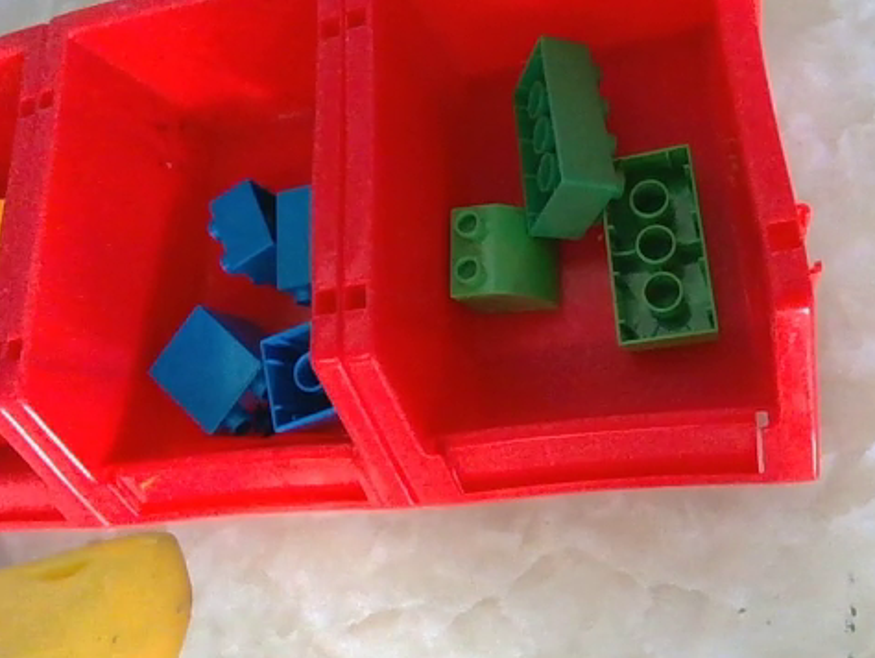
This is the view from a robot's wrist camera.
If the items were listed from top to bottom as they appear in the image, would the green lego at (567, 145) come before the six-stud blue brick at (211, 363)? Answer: Yes
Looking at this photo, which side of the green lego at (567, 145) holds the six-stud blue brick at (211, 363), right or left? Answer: Left
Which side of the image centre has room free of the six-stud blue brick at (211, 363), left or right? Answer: Right
